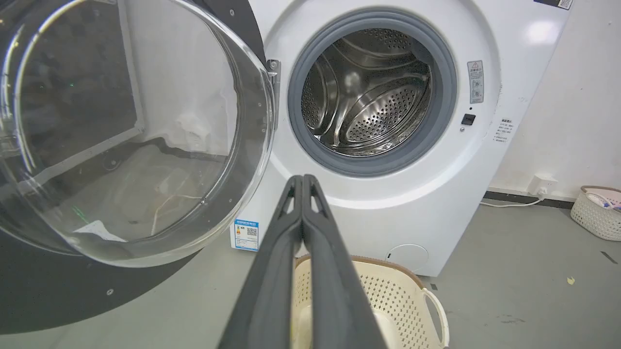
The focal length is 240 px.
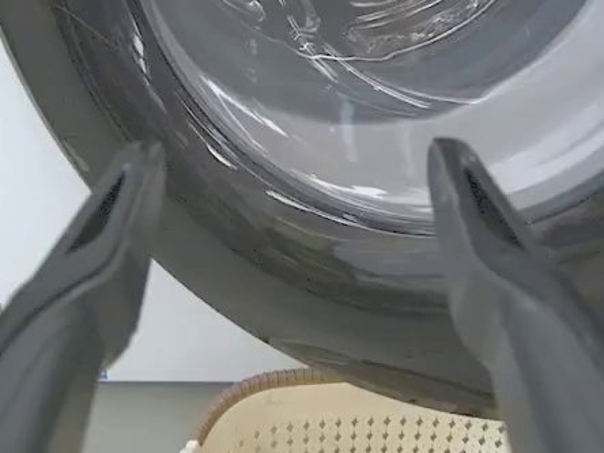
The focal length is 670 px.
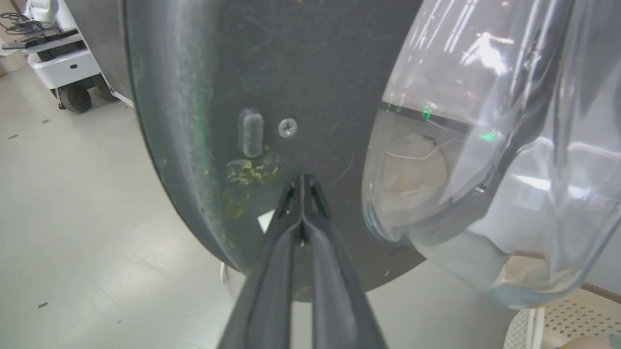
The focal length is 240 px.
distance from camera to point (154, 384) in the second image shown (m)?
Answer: The depth is 0.697 m.
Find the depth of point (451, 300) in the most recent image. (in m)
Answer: The depth is 0.508 m.
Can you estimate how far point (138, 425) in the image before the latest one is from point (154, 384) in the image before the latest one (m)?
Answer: About 0.043 m.
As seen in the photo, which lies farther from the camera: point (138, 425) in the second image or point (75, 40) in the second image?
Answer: It's point (138, 425) in the second image.
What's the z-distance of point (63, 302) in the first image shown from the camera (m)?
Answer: Point (63, 302) in the first image shown sits about 0.241 m away.
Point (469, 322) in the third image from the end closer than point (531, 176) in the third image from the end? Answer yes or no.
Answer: yes
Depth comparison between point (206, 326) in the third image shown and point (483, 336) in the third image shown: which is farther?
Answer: That's point (206, 326) in the third image shown.
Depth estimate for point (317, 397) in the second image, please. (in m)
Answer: 0.528 m, roughly.
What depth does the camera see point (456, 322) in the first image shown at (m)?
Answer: It's roughly 0.589 m from the lens.
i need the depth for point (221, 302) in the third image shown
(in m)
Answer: Maybe 0.562 m.
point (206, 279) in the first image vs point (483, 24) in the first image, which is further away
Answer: Looks like point (206, 279) in the first image.
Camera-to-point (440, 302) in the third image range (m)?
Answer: Looks like 0.507 m.
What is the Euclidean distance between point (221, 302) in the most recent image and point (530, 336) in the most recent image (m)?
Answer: approx 0.599 m
